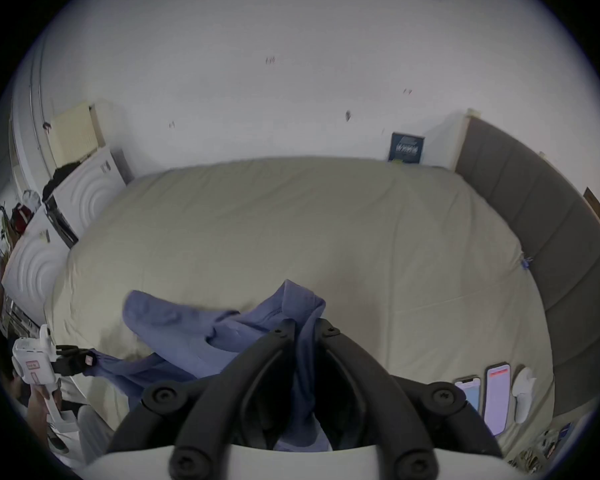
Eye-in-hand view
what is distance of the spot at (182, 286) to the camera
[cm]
Close to 37.5 centimetres.
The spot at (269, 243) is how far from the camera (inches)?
Roughly 17.6 inches.
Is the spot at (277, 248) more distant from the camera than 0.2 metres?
yes
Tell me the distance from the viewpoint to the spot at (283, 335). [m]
Estimated at 0.089 metres.
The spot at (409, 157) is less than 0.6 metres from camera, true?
no
